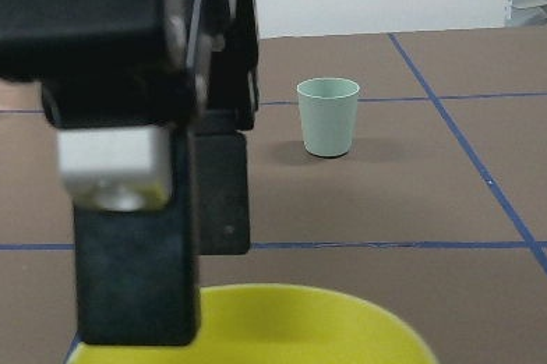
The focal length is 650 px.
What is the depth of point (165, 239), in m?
0.113
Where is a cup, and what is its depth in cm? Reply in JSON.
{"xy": [330, 101], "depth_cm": 77.7}
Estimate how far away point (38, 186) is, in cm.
79.2
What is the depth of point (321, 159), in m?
0.806
